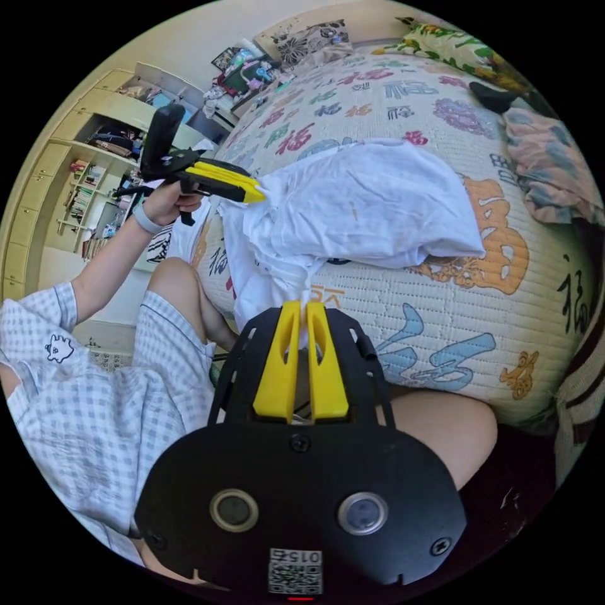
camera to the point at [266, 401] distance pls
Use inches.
2.4 inches.

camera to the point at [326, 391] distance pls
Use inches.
2.6 inches.

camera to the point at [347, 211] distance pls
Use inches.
7.6 inches.

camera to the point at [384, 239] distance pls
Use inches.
6.9 inches.

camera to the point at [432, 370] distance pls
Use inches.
5.9 inches.

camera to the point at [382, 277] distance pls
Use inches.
7.6 inches.

